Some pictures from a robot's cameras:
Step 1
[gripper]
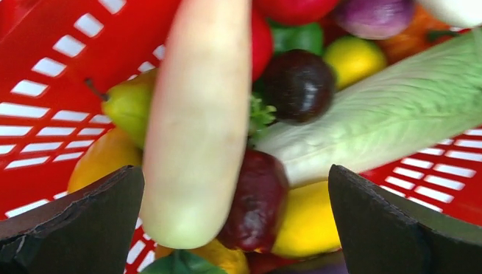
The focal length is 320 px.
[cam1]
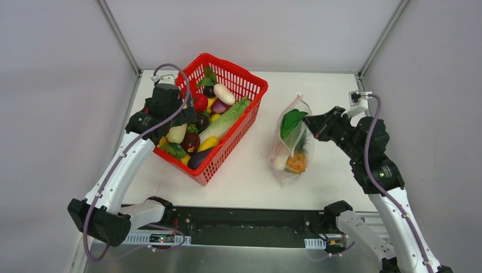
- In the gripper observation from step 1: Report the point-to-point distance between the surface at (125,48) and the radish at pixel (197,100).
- 7.0 cm
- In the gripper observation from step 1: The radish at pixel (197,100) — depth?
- 19.6 cm
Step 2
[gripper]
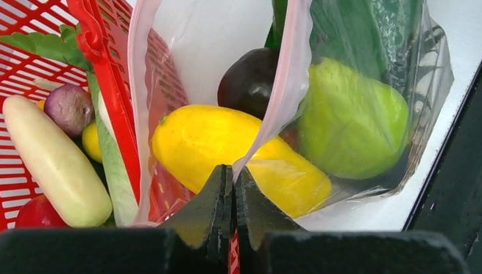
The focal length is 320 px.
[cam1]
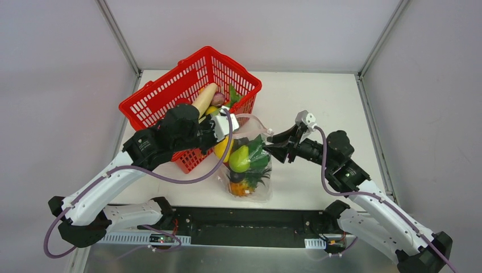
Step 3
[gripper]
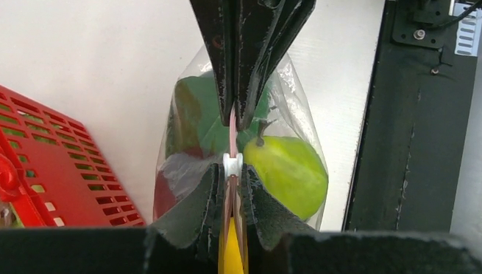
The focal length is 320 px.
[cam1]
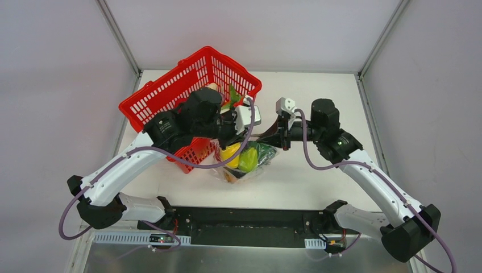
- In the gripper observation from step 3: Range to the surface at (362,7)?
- 45.2 cm
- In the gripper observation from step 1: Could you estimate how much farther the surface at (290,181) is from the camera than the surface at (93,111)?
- 5.9 cm
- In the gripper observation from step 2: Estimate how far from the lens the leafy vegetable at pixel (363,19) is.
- 18.7 cm
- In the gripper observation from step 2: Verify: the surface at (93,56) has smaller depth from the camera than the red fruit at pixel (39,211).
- Yes
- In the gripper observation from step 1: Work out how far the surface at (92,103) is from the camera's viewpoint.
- 24.0 cm
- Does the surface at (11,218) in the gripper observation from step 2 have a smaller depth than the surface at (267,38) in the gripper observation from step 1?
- No
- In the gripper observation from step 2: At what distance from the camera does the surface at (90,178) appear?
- 39.1 cm
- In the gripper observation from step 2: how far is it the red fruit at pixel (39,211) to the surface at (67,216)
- 5.6 cm
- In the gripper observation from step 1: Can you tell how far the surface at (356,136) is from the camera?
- 28.2 cm
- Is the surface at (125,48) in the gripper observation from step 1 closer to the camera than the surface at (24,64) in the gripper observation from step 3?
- Yes
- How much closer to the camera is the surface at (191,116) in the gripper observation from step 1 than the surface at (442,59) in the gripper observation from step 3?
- 23.9 cm
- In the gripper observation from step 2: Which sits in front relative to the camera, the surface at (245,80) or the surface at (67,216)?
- The surface at (245,80)
